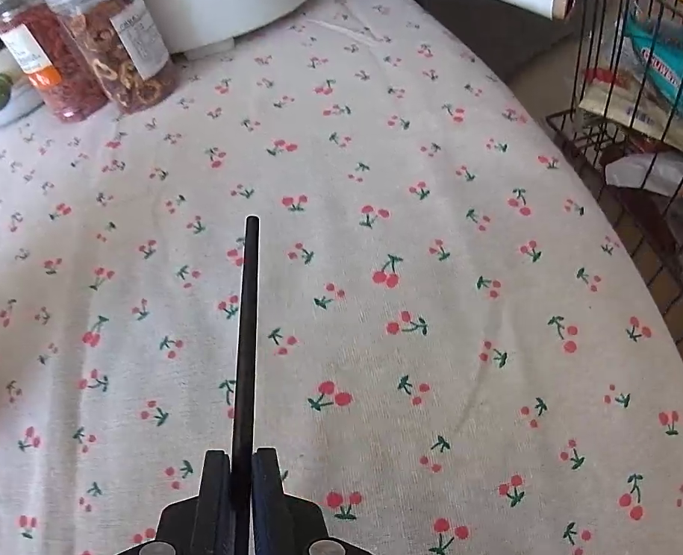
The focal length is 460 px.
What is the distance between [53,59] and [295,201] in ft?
0.716

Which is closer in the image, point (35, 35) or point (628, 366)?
point (628, 366)

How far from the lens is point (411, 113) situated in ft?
0.898

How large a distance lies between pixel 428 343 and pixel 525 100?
69.0 centimetres

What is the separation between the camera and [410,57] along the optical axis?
309mm

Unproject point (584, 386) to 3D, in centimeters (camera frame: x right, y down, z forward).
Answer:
(10.6, 4.1, 17.4)

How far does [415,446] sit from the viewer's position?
0.169m

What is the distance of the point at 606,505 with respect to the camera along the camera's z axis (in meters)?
0.145

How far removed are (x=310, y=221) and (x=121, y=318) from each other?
0.108m

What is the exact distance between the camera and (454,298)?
0.204 m

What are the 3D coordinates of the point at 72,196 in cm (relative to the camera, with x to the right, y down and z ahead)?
(-17.3, -6.0, 26.4)

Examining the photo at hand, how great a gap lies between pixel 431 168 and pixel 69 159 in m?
0.247

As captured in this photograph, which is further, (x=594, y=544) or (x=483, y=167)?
(x=483, y=167)

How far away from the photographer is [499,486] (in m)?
0.157

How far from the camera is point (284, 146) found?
0.870ft

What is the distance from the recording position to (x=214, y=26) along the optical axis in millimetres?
308

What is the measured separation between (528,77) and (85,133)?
760 millimetres

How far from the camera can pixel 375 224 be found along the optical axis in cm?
22.9

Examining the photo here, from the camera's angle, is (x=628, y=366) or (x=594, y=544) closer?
(x=594, y=544)

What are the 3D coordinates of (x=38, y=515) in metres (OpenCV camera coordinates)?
(-0.136, 0.108, 0.156)

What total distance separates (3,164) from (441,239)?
13.39 inches

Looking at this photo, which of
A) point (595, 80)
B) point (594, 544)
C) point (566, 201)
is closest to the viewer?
point (594, 544)

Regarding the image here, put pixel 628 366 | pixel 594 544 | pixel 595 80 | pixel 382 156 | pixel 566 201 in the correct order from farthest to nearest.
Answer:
1. pixel 595 80
2. pixel 382 156
3. pixel 566 201
4. pixel 628 366
5. pixel 594 544
